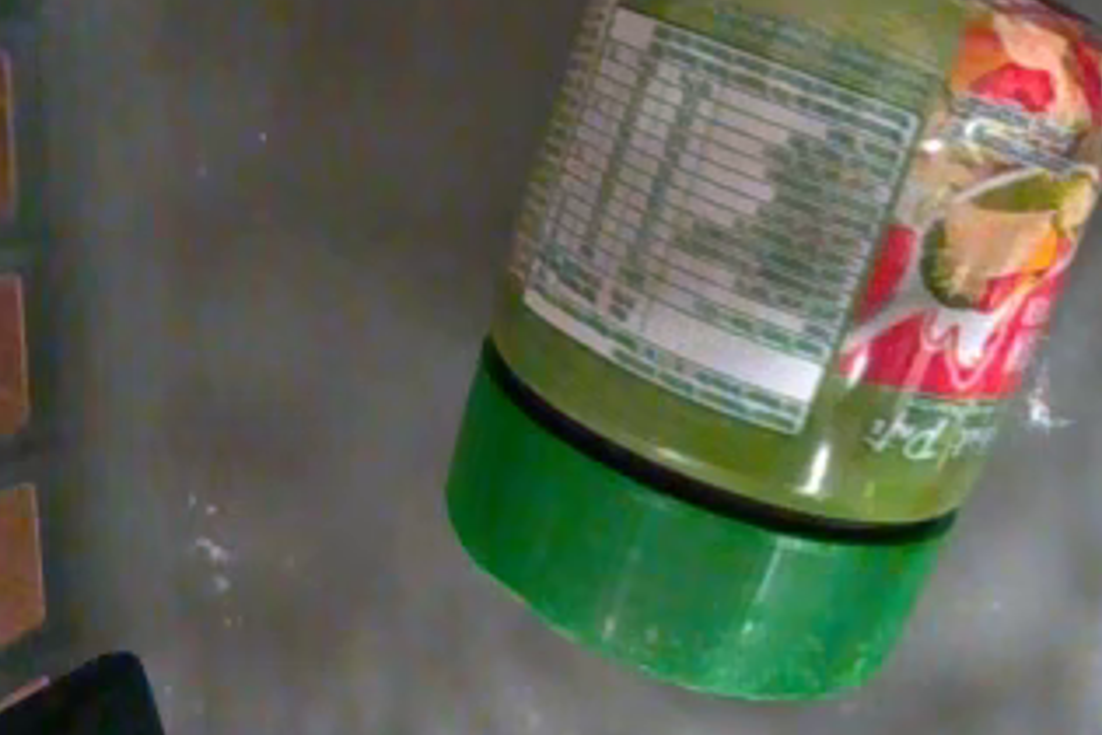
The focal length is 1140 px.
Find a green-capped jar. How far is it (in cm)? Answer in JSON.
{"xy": [841, 127], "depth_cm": 11.4}
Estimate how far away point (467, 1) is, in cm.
18.6
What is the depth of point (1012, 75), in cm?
11.5
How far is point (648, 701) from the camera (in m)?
0.203
